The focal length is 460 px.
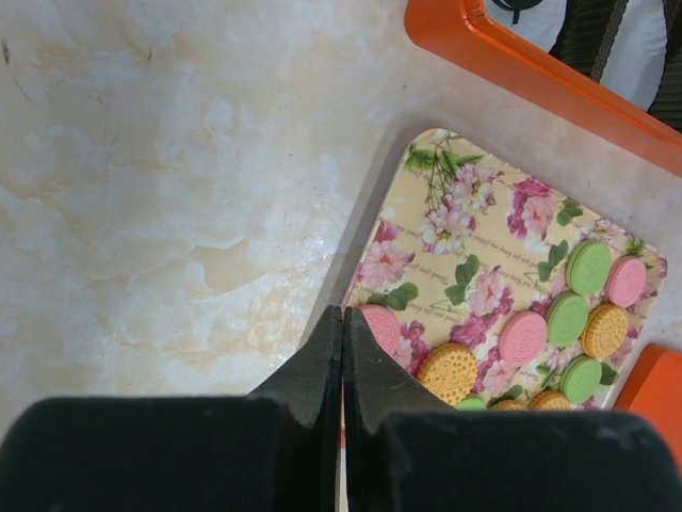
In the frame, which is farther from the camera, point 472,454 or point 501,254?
point 501,254

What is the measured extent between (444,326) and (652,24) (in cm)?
25.6

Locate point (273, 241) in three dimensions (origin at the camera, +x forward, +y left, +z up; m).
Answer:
(0.261, 0.038, 0.008)

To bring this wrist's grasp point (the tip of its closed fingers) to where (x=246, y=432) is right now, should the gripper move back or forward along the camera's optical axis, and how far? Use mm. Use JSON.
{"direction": "back", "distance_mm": 117}

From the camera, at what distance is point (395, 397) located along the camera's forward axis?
80 mm

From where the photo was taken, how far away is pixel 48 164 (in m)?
0.207

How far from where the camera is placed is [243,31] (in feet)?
0.739

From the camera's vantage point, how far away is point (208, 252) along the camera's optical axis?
0.811 feet

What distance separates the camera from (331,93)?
0.826 ft

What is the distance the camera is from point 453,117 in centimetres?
28.7

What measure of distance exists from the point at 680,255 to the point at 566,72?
0.959ft

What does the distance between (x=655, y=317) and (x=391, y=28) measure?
1.253 feet

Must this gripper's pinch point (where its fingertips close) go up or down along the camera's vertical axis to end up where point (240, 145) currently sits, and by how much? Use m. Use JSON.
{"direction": "up", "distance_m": 0.077}

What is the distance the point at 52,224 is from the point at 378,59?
0.188 meters

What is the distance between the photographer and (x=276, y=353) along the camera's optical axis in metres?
0.280

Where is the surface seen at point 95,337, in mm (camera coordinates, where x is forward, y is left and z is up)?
(235, 126, -42)

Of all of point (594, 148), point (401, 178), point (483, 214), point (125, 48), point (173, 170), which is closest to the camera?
point (125, 48)

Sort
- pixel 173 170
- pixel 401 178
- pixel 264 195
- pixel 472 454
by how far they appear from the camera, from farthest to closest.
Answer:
pixel 401 178 → pixel 264 195 → pixel 173 170 → pixel 472 454

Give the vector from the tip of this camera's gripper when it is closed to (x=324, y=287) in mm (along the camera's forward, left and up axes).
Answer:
(132, 11, 0)

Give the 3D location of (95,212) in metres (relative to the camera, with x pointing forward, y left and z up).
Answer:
(0.220, 0.118, 0.021)

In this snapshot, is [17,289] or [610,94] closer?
[17,289]

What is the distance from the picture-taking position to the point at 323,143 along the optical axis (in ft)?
0.844

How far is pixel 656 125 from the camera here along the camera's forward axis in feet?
0.917

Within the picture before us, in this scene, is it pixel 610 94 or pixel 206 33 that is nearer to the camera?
pixel 206 33

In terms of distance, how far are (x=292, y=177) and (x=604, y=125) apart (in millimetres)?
216

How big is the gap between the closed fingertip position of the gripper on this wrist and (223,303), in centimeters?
12.8

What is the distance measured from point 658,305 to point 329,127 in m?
0.379
